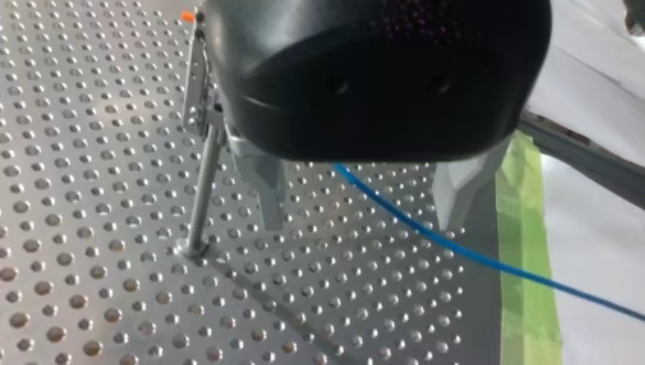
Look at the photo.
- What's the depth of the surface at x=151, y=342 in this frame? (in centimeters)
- 25.7 centimeters
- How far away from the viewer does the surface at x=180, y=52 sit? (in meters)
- 0.406 meters
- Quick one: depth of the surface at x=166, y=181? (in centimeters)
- 32.6 centimeters
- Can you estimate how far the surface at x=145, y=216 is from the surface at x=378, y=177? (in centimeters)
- 18.9 centimeters
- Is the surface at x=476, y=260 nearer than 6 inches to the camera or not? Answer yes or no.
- no
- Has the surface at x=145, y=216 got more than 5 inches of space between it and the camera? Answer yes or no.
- yes
